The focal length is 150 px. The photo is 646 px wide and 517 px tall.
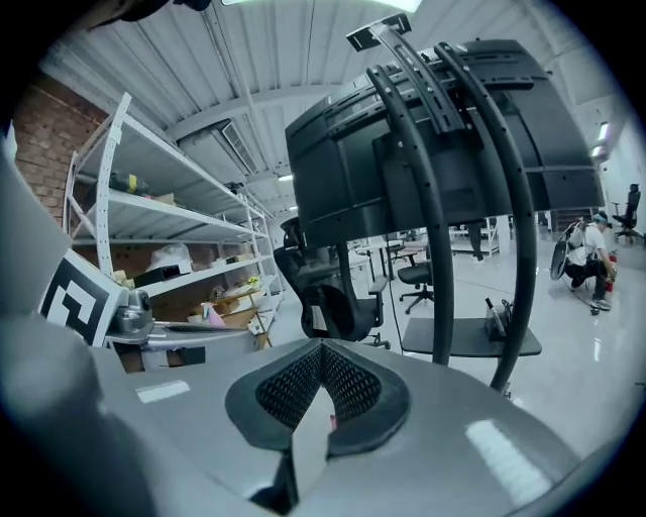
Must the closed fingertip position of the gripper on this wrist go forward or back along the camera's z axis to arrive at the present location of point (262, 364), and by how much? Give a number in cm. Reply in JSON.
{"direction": "back", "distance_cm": 4.0}

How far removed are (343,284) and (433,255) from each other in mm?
498

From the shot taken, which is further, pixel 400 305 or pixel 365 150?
pixel 400 305

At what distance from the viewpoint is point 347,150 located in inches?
18.39

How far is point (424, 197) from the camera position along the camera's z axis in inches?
10.96

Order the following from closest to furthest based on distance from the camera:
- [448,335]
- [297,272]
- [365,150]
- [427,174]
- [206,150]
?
[427,174] < [448,335] < [365,150] < [297,272] < [206,150]

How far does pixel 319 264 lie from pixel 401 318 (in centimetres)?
128.9

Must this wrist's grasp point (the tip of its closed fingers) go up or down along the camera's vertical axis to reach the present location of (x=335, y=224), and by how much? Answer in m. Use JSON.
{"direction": "up", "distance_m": 0.181}

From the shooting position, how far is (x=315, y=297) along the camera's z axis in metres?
0.87

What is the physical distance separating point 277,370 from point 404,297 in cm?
225.7

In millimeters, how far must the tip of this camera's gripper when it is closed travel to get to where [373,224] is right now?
410

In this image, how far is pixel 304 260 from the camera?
838 millimetres

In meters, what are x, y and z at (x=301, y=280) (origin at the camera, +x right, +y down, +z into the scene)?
(-0.132, 0.116, 0.892)

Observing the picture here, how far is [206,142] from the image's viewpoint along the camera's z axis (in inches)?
50.37

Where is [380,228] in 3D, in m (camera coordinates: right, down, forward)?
(0.171, -0.097, 0.440)

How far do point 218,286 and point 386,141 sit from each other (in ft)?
7.36

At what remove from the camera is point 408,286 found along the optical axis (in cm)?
223.5

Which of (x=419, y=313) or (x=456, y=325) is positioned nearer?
(x=456, y=325)

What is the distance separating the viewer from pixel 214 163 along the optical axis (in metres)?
1.70

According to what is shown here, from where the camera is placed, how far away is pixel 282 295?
3060 mm

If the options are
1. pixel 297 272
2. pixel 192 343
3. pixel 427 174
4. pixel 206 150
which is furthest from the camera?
pixel 206 150

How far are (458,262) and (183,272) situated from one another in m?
4.18

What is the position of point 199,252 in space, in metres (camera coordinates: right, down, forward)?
(-1.494, -0.093, 1.538)

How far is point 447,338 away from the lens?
0.956ft

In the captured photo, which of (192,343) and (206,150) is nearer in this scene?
(192,343)

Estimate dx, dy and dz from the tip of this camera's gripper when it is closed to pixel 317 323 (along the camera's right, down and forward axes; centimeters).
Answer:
(-2.9, 31.8, 75.2)

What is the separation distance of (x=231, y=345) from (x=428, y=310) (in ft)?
6.30
